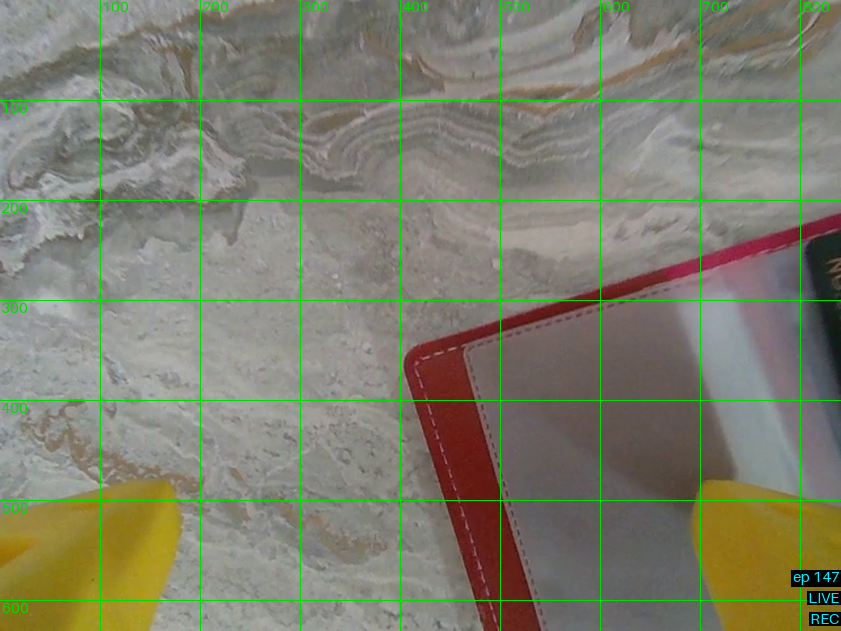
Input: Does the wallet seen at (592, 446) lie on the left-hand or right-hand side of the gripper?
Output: Right
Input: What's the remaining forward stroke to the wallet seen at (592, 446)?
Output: 2.0 cm
